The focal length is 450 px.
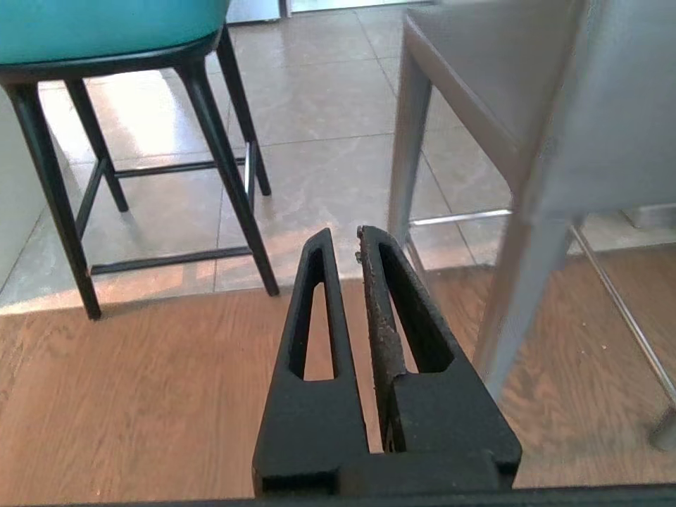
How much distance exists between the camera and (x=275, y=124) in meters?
1.53

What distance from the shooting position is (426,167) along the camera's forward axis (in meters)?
1.34

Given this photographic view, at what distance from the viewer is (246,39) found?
2089 mm

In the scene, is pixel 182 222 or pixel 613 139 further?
pixel 182 222

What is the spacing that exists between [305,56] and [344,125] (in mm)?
614

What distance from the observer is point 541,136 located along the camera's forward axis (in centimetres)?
33.6

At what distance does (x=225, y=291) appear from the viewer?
1012mm

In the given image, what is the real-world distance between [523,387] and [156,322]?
29.36 inches

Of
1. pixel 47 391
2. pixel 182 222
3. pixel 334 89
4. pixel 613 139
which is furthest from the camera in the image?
pixel 334 89

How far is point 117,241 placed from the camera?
113.7 cm

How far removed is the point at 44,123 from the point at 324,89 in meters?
1.16

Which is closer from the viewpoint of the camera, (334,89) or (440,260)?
(440,260)

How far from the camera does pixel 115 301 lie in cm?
99.7

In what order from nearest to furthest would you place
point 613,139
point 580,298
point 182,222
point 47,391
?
point 613,139 → point 47,391 → point 580,298 → point 182,222

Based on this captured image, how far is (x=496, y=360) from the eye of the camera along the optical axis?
49.6 centimetres

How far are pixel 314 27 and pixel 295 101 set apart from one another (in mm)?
733

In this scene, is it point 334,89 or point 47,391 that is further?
point 334,89

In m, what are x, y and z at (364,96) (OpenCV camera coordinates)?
(0.092, -0.570, 1.657)

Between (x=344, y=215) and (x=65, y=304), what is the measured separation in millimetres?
698

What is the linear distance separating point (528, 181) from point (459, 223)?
80.9 centimetres

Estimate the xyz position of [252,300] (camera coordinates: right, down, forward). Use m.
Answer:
(-0.191, 0.103, 0.995)

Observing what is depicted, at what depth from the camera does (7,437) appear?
30.78 inches

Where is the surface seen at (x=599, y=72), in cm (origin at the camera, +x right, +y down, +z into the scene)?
(16.3, -11.3, 28.9)
